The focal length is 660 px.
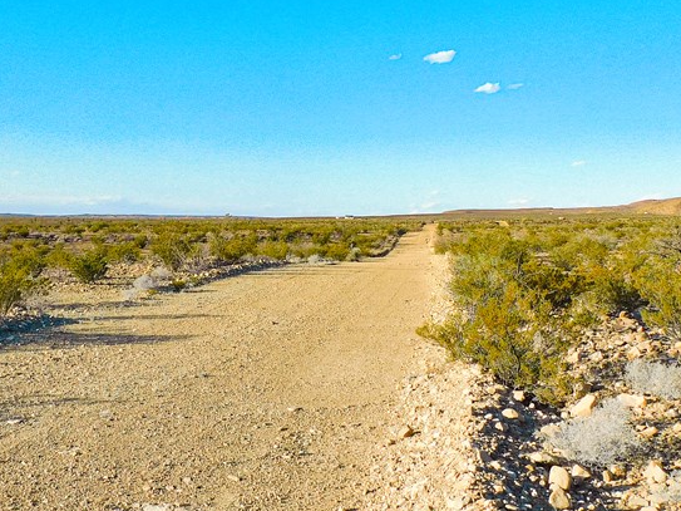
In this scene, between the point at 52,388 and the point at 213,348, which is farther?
the point at 213,348

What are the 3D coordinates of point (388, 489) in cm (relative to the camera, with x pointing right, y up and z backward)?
(41, -216, -651)

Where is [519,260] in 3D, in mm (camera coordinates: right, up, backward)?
(4694, -71, -18381)

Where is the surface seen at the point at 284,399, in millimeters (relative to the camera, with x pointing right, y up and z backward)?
(-821, -1972, -9302)

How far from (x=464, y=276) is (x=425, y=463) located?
10289 millimetres

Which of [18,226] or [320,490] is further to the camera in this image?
[18,226]

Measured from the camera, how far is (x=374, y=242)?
178 ft

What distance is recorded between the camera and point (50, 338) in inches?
498

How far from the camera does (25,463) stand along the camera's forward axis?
253 inches

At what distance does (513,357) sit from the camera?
942cm

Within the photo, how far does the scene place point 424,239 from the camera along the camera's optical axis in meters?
66.7

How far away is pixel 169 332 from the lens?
13.9 m

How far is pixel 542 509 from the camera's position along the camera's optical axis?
5832mm

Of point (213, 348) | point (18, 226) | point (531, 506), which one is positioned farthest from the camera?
point (18, 226)

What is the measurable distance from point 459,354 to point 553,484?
3993mm

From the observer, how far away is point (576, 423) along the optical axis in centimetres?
741

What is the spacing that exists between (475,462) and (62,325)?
10629mm

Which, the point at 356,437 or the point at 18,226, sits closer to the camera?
the point at 356,437

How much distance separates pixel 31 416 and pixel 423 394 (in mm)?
5185

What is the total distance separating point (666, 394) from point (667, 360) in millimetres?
1766

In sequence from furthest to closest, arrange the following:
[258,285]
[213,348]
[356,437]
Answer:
[258,285], [213,348], [356,437]

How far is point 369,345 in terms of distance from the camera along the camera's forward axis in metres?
13.1

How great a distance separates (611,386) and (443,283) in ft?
40.1
